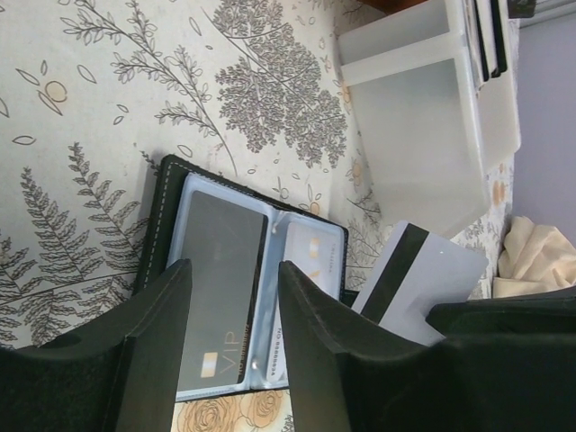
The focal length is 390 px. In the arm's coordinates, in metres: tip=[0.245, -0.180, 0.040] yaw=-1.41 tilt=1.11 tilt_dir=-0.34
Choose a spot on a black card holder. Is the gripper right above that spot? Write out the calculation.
Black card holder: pixel (176, 168)
Spot straight below the gripper: (180, 263)
Offset right in the picture ≈ -0.010 m
Offset up in the picture ≈ 0.040 m
Picture right, in the arm's axes = (cos(yaw), sin(yaw)) = (cos(-1.41), sin(-1.41)) = (0.160, -0.987)
Picture up, in the arm's axes = (-sin(yaw), cos(yaw)) = (0.987, 0.160)
Move = offset right × picture right + offset up × picture up = -0.010 × (0.160, -0.987) + 0.040 × (0.987, 0.160) = (0.038, 0.016) m
Goal = tip + move = (0.245, -0.180) + (0.038, 0.016) = (0.283, -0.164) m
Length of the move = √(0.038² + 0.016²) = 0.041 m
Lined up (within 0.02 m)? 0.041 ≥ 0.02, so no
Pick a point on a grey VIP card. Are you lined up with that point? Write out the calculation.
Grey VIP card: pixel (224, 234)
Spot straight below the gripper: (180, 263)
Offset right in the picture ≈ 0.017 m
Offset up in the picture ≈ 0.012 m
Picture right, in the arm's axes = (cos(yaw), sin(yaw)) = (cos(-1.41), sin(-1.41)) = (0.160, -0.987)
Picture up, in the arm's axes = (-sin(yaw), cos(yaw)) = (0.987, 0.160)
Move = offset right × picture right + offset up × picture up = 0.017 × (0.160, -0.987) + 0.012 × (0.987, 0.160) = (0.015, -0.015) m
Goal = tip + move = (0.245, -0.180) + (0.015, -0.015) = (0.260, -0.195) m
Length of the move = √(0.015² + (-0.015)²) = 0.021 m
Lined up (within 0.02 m)? 0.021 ≥ 0.02, so no
